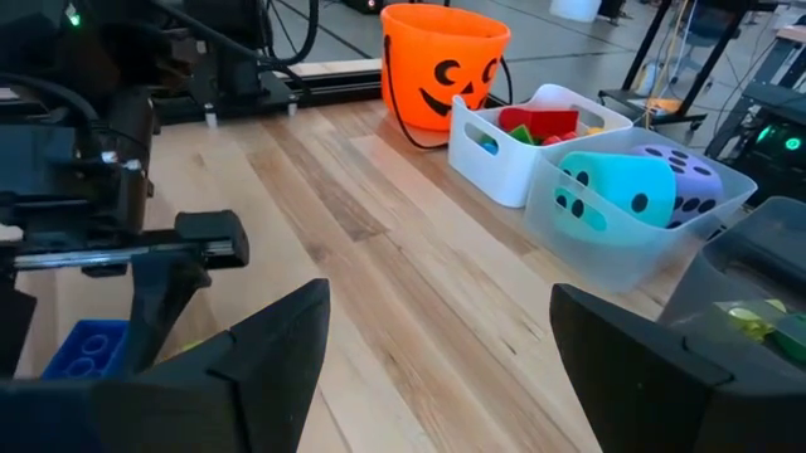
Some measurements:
If this photo were printed as a transparency, would the blue brick at pixel <82, 360> appear on the left or right when viewed face-down?
right

If every pixel's x were replaced by width minus x, which side would the blue brick at pixel <82, 360> land on, right or left?
right

